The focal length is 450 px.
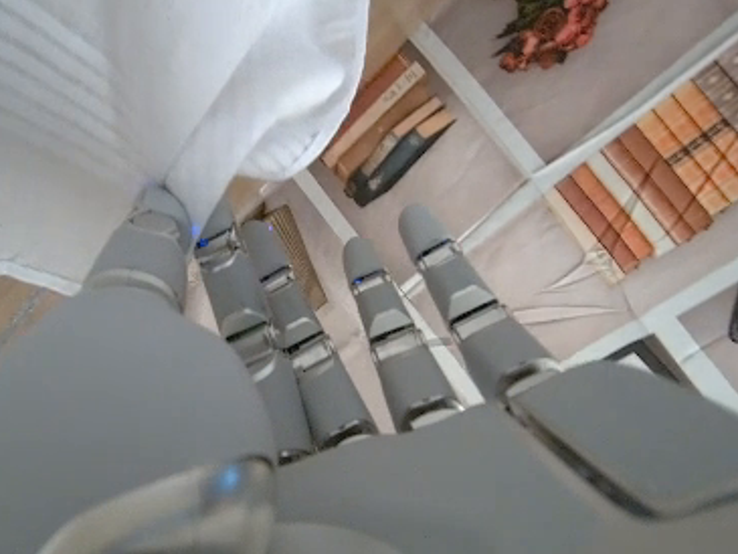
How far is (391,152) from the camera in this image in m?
0.50

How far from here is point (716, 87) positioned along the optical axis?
46.8cm

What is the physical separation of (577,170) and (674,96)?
0.08 m

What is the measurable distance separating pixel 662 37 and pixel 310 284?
36.6 cm

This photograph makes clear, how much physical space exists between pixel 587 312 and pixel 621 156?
5.22 inches

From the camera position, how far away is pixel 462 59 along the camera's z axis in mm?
493

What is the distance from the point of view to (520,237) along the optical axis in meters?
0.50

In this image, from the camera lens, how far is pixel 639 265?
491mm

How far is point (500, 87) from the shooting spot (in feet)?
1.61

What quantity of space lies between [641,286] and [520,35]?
24.1 cm

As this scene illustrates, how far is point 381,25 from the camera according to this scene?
41.1 centimetres

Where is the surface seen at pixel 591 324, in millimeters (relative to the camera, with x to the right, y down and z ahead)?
(208, 46, 504)

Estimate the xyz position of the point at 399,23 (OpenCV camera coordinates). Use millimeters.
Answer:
(21, -207, 443)

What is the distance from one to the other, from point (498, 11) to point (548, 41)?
0.05 metres

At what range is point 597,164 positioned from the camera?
48.5cm

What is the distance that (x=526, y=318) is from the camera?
0.51 m

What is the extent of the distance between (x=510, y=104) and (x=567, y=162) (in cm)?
7.3

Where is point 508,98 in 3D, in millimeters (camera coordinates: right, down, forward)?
(123, -153, 489)
